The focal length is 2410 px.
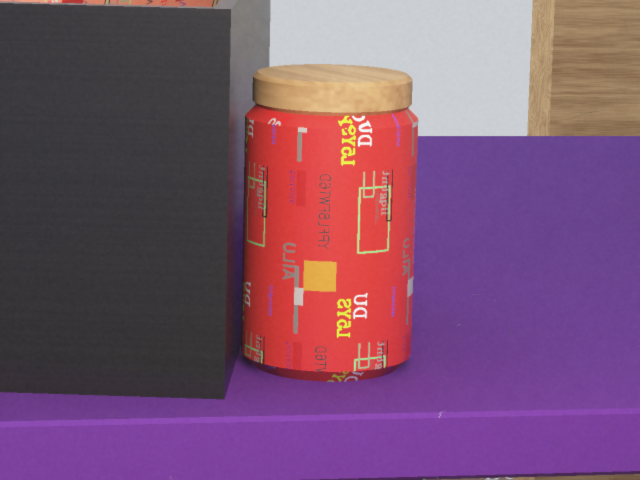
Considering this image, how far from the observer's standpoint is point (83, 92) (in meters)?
1.03

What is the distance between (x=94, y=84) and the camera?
3.365ft

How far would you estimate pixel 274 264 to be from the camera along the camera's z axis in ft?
3.54

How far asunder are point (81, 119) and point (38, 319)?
9.0 cm

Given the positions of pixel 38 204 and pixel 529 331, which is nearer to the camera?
pixel 38 204

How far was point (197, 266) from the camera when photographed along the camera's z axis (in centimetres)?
103.9

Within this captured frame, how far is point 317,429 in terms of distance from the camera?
1.03 meters

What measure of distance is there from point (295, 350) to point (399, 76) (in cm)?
13.2

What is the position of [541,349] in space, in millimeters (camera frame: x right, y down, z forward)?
(106, 53, 1157)

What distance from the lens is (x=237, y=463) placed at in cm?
102.4

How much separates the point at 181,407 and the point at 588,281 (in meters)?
0.35

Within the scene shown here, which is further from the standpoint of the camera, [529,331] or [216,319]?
[529,331]

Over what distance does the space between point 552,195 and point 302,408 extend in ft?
1.92

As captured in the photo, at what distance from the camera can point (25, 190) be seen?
1.03 m

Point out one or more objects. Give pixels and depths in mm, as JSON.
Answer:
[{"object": "jar", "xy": [329, 222], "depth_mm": 1065}]

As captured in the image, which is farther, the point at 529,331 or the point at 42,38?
the point at 529,331

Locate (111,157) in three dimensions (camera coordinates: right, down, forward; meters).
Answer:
(-0.089, -0.035, 1.031)

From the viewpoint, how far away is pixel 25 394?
1.05m
